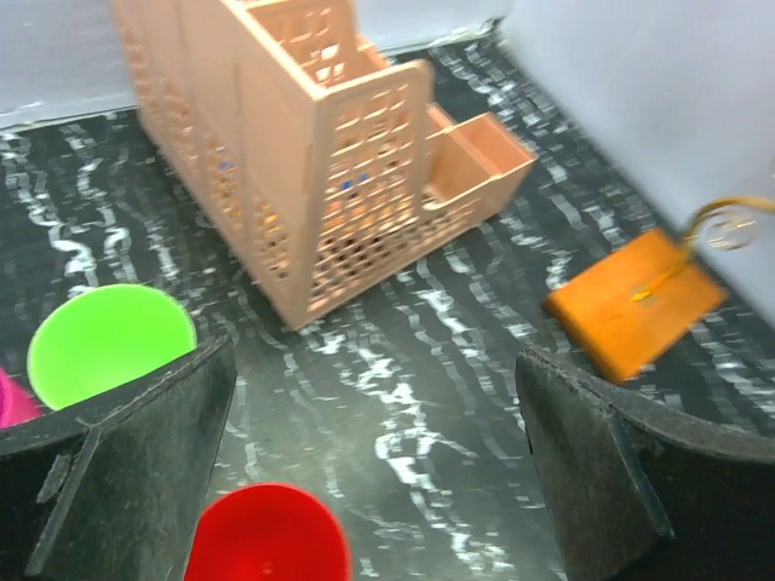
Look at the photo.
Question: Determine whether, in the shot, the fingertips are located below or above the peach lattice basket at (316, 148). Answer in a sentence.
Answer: The fingertips appear below the peach lattice basket at (316, 148) in the shot.

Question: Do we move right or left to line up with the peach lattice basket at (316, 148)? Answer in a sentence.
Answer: In the photo, the peach lattice basket at (316, 148) is found to the left of the gripper.

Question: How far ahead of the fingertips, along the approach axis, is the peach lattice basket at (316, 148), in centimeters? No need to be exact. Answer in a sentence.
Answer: To be level with the peach lattice basket at (316, 148), the gripper must still advance 15 cm.

